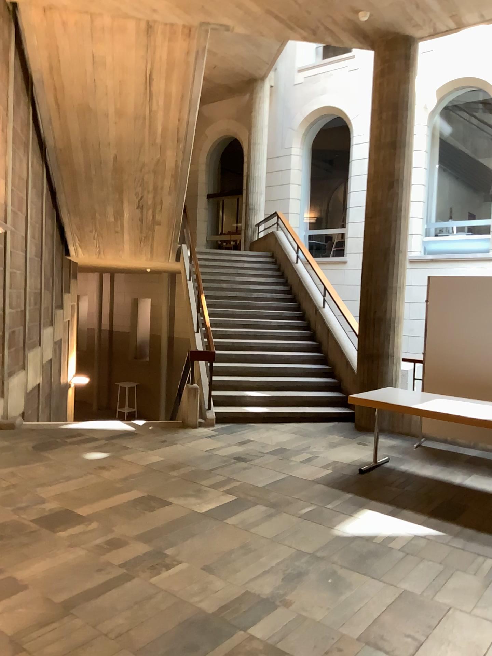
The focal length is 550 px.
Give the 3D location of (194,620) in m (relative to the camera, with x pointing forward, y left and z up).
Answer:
(2.68, 0.25, -1.46)

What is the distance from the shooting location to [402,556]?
11.2ft

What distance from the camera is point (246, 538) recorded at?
3.59 metres

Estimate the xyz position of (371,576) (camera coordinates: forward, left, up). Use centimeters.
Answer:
(316, -73, -148)

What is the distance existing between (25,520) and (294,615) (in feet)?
6.54

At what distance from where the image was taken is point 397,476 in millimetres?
4867

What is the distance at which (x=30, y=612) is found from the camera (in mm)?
2707

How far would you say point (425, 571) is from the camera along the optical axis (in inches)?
128

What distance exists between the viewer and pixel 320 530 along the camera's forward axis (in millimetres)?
3758

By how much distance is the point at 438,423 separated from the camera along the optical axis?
15.2ft

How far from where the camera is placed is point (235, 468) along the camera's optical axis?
4957mm

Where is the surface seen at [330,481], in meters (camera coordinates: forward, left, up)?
(4.70, -0.73, -1.38)

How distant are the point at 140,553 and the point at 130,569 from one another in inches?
7.4

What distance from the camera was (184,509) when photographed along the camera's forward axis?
4.02 metres
